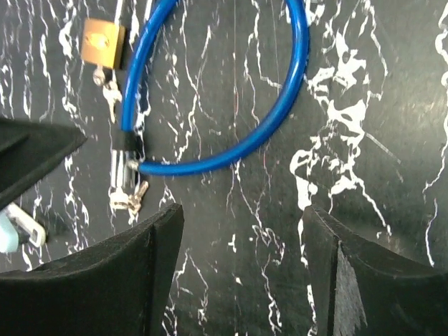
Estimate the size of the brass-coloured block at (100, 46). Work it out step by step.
Real span: about 4.6 cm
Opposite edges: (98, 65), (105, 21)
Apparent span = sqrt((105 - 98)^2 + (65 - 21)^2) = 45 px
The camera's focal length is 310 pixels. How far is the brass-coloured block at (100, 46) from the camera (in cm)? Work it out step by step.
Depth = focal length * real span / apparent span = 310 * 4.6 / 45 = 31.7 cm
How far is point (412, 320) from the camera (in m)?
0.054
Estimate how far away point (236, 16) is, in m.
0.264
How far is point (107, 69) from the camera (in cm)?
34.8
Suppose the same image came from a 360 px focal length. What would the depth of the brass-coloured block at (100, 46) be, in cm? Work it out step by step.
Depth = focal length * real span / apparent span = 360 * 4.6 / 45 = 36.8 cm
